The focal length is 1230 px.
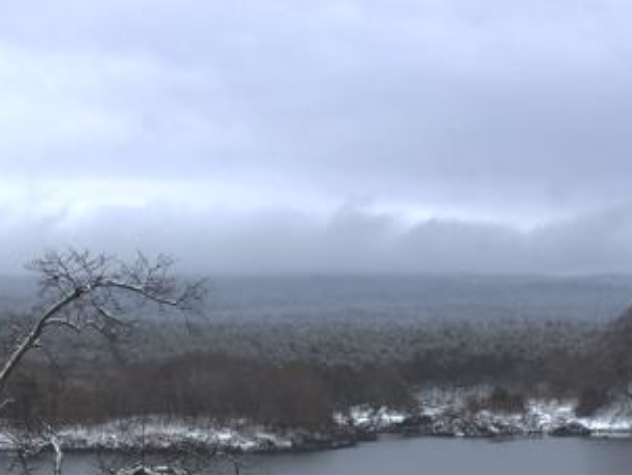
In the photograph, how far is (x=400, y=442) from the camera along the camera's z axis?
7671cm

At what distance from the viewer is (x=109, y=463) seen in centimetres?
672

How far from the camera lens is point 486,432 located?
79.3 metres

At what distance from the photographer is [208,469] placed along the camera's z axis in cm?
647

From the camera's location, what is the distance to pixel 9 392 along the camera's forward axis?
25.0ft

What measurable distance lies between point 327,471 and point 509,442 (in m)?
19.7

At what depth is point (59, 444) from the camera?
6.70 metres

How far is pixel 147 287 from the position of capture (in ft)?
19.4

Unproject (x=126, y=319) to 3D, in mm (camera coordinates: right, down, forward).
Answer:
(-958, 414, 6191)

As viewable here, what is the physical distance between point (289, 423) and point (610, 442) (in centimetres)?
1966

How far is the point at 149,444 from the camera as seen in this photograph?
7580 millimetres

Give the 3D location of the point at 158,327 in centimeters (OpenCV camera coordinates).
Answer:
(-101, 58, 782)

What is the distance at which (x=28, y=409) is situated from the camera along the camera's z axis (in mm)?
6804

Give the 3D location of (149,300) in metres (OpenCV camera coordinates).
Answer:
(-0.83, 0.32, 6.14)

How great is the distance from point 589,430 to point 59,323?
2979 inches
